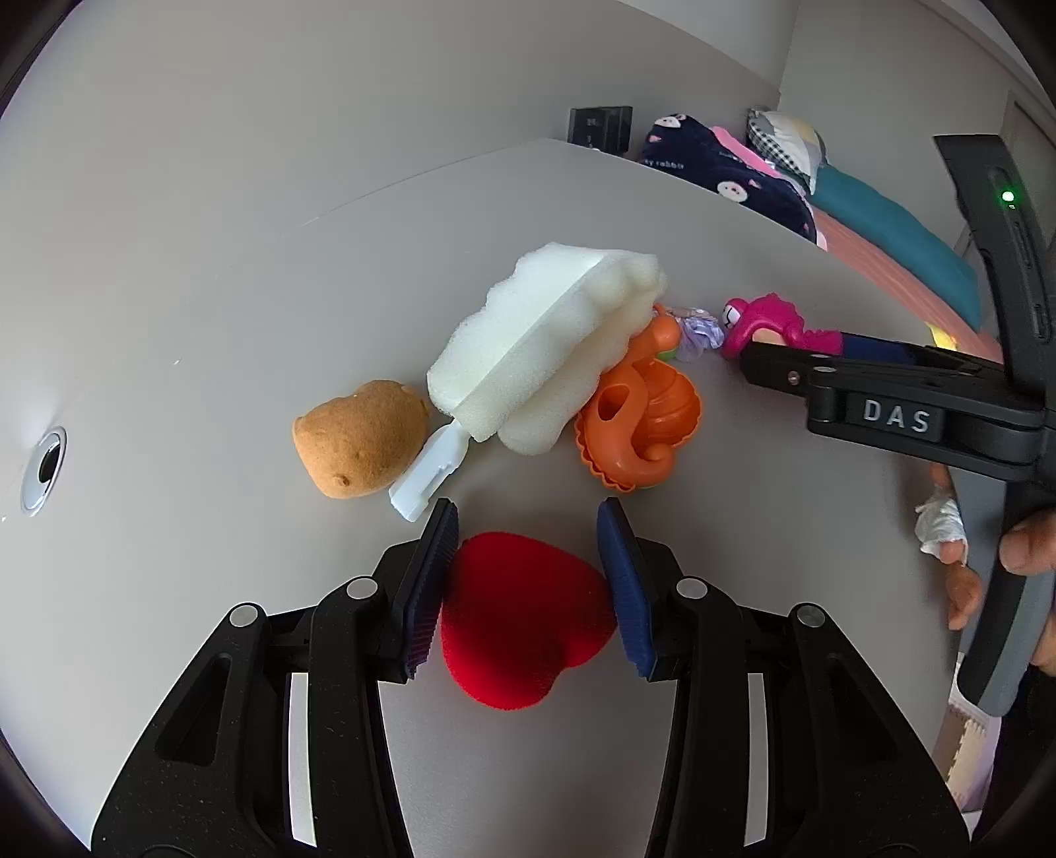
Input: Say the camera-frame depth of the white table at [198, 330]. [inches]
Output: about 7.0 in
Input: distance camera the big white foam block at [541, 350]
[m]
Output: about 0.109 m
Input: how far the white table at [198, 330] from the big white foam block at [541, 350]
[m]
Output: about 0.214 m
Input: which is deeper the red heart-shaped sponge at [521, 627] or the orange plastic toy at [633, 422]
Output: the orange plastic toy
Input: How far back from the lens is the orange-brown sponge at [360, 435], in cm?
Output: about 11.1 cm
